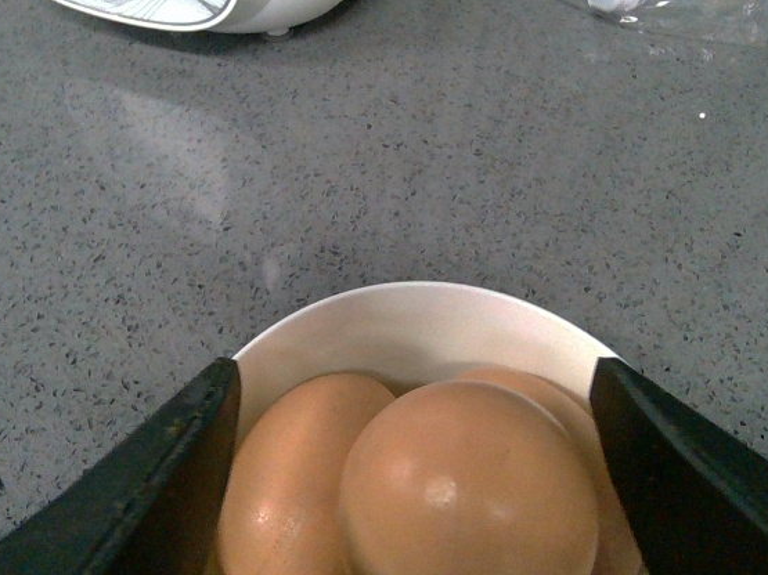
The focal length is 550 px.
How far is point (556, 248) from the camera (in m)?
0.211
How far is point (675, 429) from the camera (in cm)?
7.7
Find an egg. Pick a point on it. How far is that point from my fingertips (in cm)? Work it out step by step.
Where the fingertips would meet: at (405, 373), depth ≈ 10.0 cm
Egg: at (464, 481), depth ≈ 7.6 cm
Forward = object depth − fingertip depth = 7.6 − 10.0 = -2.4 cm
Right of the fingertips ≈ 0.6 cm
Down from the fingertips ≈ 1.0 cm
Straight-line distance = √(forward² + right² + down²) = √((-2.4)² + 0.6² + 1.0²) = 2.7 cm
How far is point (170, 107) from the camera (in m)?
0.262
